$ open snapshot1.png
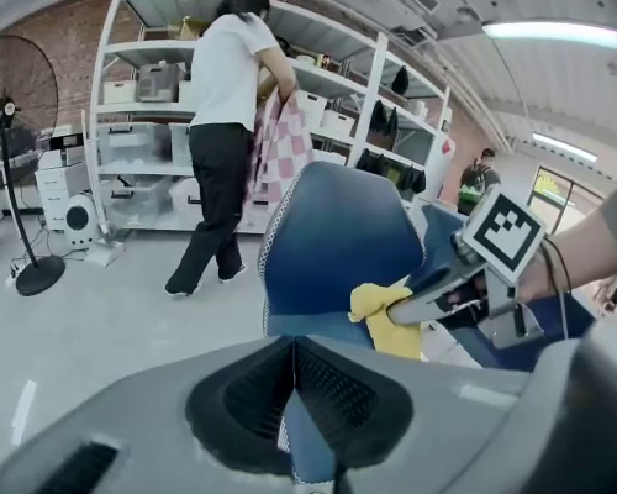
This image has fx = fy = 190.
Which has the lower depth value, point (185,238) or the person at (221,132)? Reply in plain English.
The person at (221,132).
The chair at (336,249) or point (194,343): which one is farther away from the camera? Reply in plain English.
Point (194,343) is more distant.
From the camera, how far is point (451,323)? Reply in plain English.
About 19.9 cm.
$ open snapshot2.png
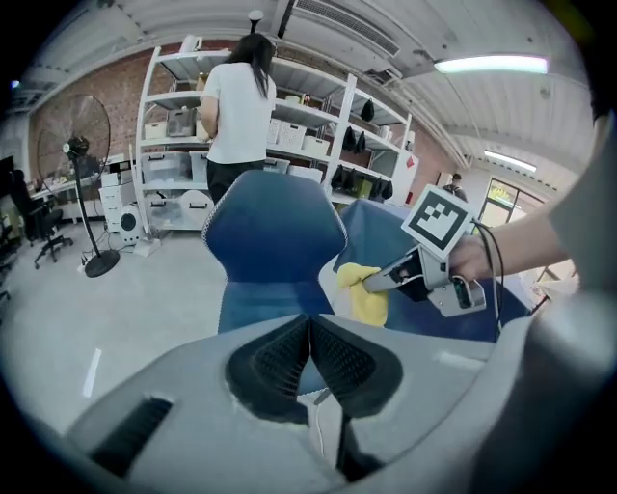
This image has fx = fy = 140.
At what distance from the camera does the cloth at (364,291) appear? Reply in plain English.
Roughly 24.1 cm.
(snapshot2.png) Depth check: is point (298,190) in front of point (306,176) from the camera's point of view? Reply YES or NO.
YES.
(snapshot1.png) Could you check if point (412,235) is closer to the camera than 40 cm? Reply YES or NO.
NO.
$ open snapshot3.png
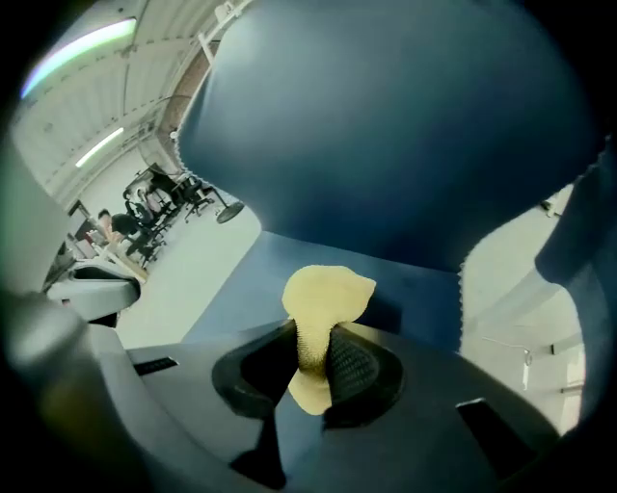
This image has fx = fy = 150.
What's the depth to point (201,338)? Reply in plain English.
Approximately 19.9 cm.
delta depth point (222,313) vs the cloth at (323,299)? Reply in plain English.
Point (222,313) is farther by 11.1 cm.
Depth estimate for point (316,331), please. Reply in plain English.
About 9.8 cm.
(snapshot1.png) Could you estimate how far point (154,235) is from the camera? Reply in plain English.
It's about 129.6 cm away.
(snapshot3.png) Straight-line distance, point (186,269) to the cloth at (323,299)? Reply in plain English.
That's roughly 169.7 cm.
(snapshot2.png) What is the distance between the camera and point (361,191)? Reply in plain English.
Somewhere near 207.7 cm.
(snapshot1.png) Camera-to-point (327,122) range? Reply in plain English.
Close to 131.5 cm.
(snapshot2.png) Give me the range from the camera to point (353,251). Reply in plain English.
It's roughly 58.1 cm from the lens.
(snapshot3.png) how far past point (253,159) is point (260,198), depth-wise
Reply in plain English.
Around 5.9 cm deeper.
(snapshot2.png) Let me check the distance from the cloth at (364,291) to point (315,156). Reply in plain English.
I'd say 152.8 cm.
